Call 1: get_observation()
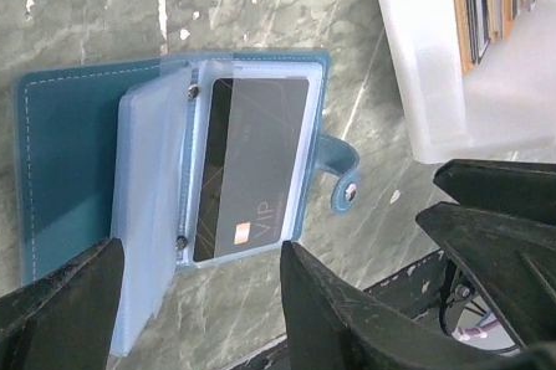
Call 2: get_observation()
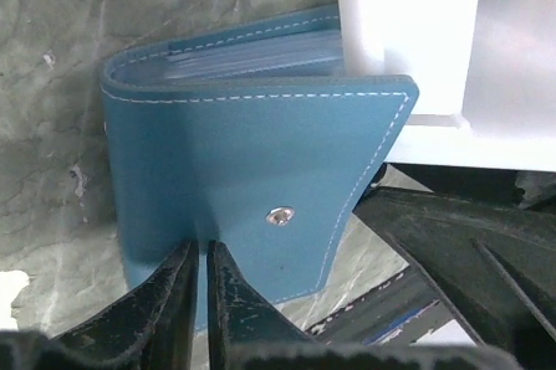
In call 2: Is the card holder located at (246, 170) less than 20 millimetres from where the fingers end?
no
